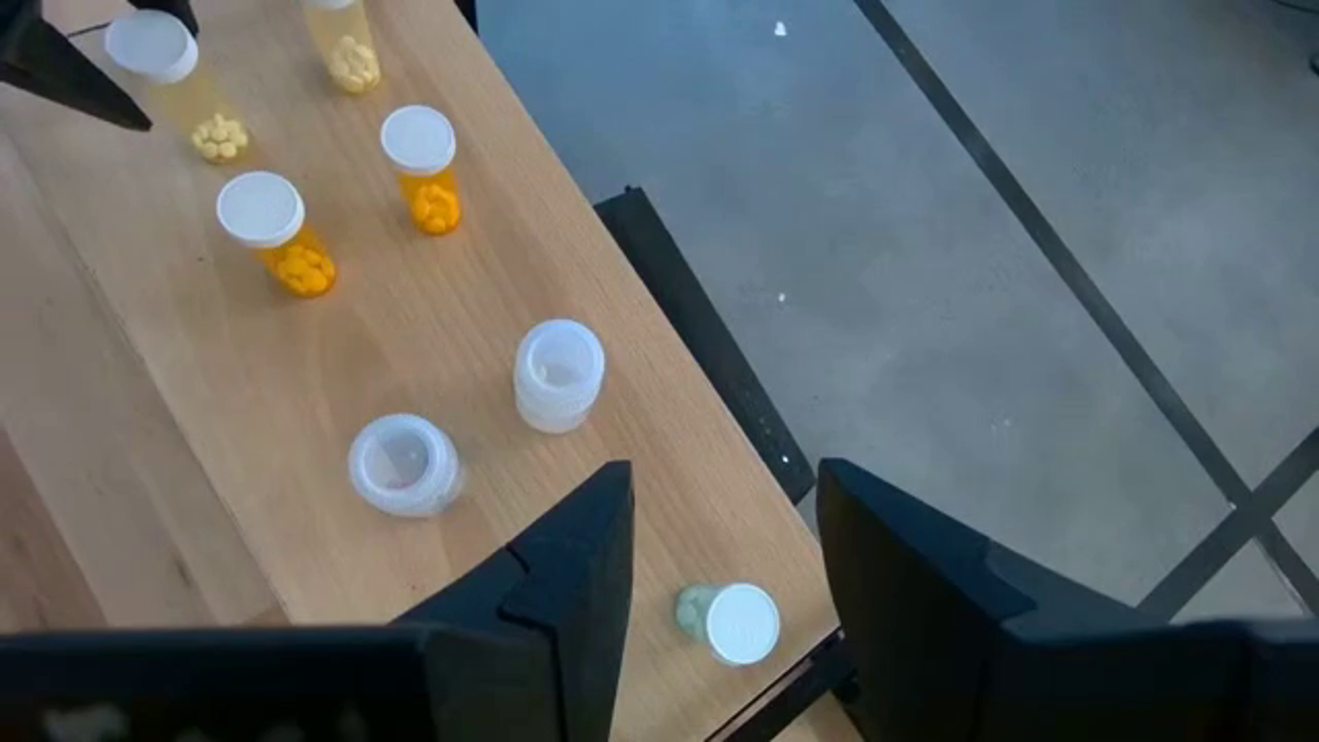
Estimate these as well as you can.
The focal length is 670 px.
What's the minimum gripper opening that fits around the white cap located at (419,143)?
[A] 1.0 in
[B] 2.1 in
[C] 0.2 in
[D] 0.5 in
[A]

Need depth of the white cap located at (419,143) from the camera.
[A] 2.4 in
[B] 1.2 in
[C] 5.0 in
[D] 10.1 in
[D]

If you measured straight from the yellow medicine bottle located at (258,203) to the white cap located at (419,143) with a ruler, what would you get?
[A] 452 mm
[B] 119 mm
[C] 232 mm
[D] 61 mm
[D]

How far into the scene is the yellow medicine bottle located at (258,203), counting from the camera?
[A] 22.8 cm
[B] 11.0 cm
[A]

